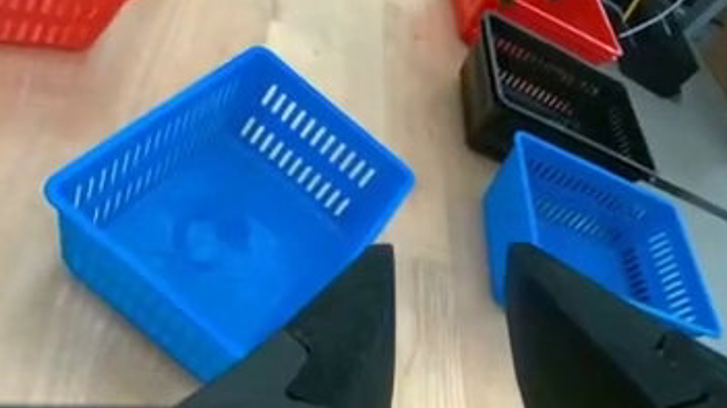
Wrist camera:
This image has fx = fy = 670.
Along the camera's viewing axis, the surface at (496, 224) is 434 millimetres out.
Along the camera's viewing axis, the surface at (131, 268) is 251 millimetres out.
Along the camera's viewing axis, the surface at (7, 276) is 282 millimetres out.
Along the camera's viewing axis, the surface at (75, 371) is 275 millimetres out.
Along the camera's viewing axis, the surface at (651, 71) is 2834 millimetres out.
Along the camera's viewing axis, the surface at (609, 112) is 569 millimetres out.
